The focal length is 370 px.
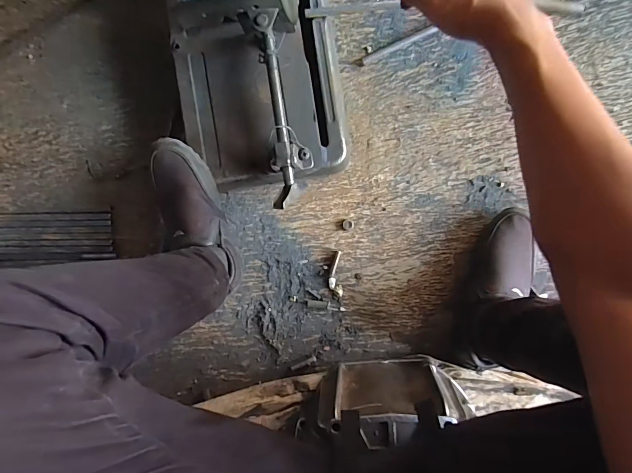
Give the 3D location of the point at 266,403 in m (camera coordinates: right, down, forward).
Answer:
(-0.087, 0.300, 0.672)

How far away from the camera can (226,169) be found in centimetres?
60.0

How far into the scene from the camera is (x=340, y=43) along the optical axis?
25.28 inches

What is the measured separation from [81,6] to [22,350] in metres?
0.705

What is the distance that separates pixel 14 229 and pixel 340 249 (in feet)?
1.939

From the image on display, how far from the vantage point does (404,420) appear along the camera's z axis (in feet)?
1.603

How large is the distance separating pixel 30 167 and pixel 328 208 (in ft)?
1.786

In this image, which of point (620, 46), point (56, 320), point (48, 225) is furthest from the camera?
point (48, 225)

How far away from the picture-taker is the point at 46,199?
0.700 meters

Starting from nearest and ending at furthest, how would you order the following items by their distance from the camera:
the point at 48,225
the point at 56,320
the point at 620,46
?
the point at 56,320, the point at 620,46, the point at 48,225

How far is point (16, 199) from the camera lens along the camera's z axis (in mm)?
699

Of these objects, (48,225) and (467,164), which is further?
(48,225)

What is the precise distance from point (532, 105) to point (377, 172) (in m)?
0.363

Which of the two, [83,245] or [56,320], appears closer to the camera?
[56,320]

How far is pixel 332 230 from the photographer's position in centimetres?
65.2

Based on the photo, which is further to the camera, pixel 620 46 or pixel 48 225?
pixel 48 225

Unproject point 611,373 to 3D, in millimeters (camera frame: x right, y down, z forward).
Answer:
(174, 80, 208)

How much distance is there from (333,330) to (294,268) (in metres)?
0.131

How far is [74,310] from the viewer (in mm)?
259

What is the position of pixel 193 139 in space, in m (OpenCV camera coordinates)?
(-0.192, -0.154, 0.606)

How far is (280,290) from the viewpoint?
0.667 m

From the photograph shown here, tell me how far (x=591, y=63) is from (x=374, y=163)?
39.1 centimetres

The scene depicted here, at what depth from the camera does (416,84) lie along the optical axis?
0.628m
